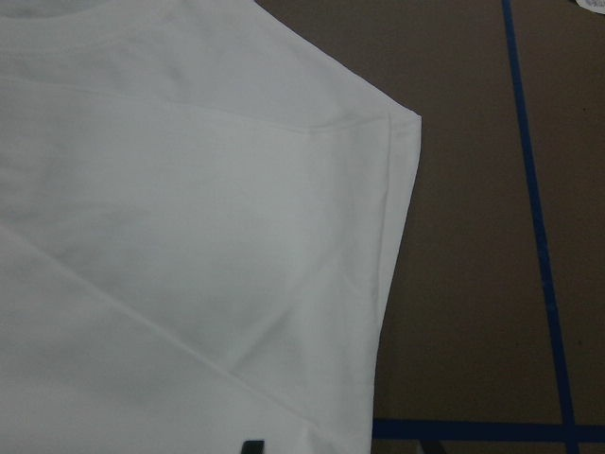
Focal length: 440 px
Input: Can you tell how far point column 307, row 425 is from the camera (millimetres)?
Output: 218 millimetres
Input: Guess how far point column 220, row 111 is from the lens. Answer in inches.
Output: 10.5 inches
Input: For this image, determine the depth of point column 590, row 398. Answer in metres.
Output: 0.286 metres
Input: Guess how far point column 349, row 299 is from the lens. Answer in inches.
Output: 10.0 inches
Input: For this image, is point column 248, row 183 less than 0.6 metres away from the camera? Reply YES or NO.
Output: YES
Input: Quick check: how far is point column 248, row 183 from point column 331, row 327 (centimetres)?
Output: 9.5 centimetres
